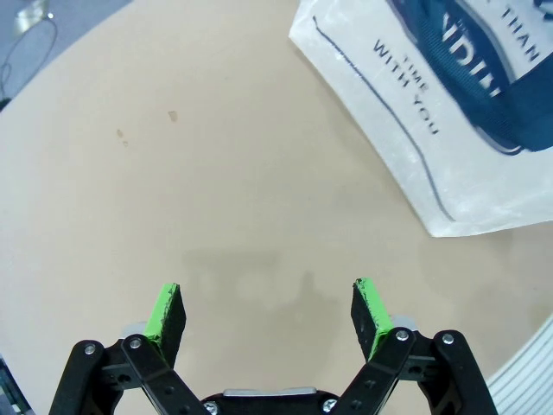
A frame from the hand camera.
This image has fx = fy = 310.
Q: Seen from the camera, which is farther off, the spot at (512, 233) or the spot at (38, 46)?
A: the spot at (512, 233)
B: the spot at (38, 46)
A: B
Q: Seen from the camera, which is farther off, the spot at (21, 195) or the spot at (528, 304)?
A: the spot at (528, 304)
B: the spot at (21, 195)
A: B
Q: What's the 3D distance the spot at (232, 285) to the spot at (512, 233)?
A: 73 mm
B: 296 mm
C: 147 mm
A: B
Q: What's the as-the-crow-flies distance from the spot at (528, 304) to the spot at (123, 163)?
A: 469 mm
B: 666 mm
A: A
